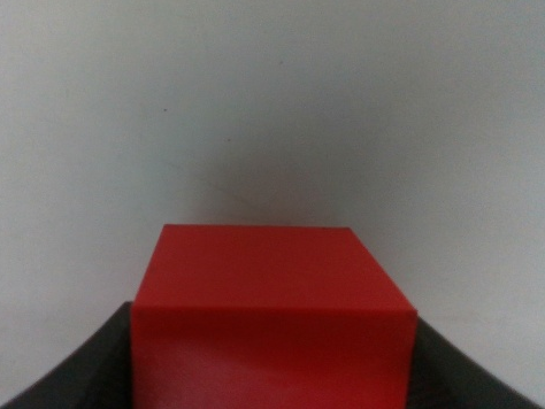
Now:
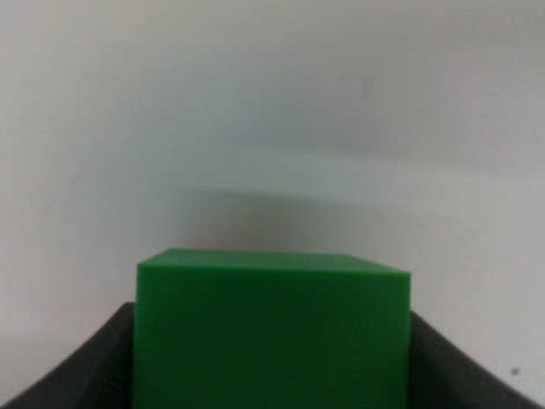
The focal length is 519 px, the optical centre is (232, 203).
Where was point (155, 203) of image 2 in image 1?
[113, 82]
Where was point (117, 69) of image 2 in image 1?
out of view
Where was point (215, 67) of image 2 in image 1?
out of view
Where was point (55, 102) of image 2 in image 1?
out of view
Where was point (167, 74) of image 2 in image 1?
out of view
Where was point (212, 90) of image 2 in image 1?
out of view
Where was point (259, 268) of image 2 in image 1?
moved
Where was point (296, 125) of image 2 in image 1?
out of view
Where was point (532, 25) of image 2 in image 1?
out of view
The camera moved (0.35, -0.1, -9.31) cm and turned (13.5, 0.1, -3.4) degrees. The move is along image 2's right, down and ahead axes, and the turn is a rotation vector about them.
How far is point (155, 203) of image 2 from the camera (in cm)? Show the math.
Same point in image 1: (113, 82)
Lens distortion: small
Without the rotation = (113, 82) rotated by (-13.5, -0.1, 3.4) degrees = (119, 200)
Shift in x = 119 - 155 = -36 px
Pixels from centre = 119 - 232 = -113 px
Depth = (focal length × move right - pixels from centre × move ahead) / shift = (519 × 0.35 - (-113) × (-9.31)) / (-36) = (181.65 - 1052.03) / (-36) = -870.38 / (-36) = 24.2 cm
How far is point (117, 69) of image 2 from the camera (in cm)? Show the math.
Same point in image 1: out of view, so can't triangulate
Depth ≈ 23.9 cm
